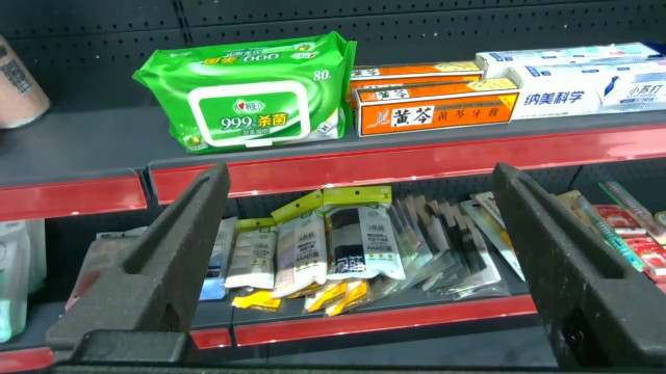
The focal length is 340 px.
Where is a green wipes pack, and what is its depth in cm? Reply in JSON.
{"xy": [251, 94], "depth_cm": 35.1}
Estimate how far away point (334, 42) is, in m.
0.36
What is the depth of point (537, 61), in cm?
44.5
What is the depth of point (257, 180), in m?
0.41
